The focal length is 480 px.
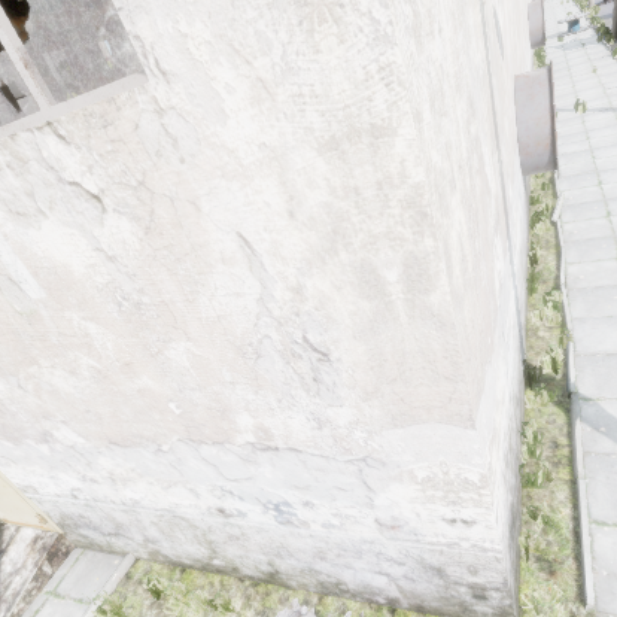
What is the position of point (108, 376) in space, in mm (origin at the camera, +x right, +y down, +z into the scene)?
(-1762, 617, 4331)

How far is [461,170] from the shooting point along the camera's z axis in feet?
10.7

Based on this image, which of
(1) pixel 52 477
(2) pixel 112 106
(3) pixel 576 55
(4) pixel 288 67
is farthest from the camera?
(3) pixel 576 55

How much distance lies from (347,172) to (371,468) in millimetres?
2395

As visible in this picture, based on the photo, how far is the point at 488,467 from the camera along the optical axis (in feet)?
11.3

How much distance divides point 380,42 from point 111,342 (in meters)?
3.07

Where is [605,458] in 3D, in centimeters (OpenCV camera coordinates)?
(373, 189, 563)

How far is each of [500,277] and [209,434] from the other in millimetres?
3339

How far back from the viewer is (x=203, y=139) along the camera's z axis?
2.65 m

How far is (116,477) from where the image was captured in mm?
5496

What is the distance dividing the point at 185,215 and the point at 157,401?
6.56ft

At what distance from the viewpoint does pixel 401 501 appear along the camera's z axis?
386 cm

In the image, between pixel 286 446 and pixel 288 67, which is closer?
pixel 288 67

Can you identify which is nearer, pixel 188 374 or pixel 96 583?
pixel 188 374

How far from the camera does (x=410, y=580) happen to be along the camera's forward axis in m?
4.56

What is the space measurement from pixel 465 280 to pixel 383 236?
870 mm

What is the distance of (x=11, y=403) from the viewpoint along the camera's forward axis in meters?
5.31

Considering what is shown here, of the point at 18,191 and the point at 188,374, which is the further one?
the point at 188,374

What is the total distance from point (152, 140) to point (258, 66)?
31.5 inches

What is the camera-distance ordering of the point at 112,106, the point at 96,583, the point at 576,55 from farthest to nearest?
the point at 576,55, the point at 96,583, the point at 112,106

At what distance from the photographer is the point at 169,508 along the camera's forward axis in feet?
18.1

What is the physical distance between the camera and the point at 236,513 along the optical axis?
5007 mm

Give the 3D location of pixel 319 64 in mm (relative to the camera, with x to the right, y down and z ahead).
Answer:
(60, -1089, 2222)
